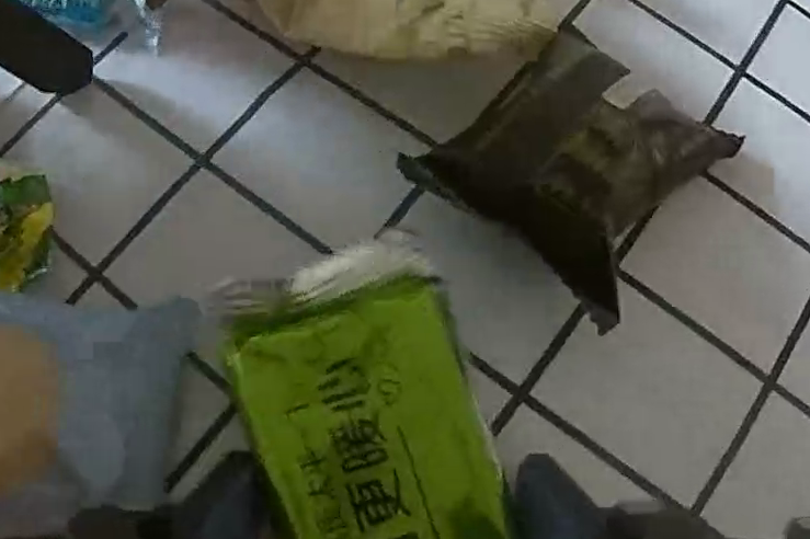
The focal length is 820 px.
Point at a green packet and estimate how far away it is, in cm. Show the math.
Position in the image: (344, 364)
Edge pixels: (277, 519), (492, 448)
Span in the image = √((492 - 277)² + (519 - 448)²) = 226 px
Real span ≈ 3.7 cm
Distance = focal length × real span / span in the image = 820 × 3.7 / 226 = 13.4 cm
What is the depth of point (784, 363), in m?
0.178
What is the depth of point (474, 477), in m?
0.130
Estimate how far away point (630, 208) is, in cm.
16.6
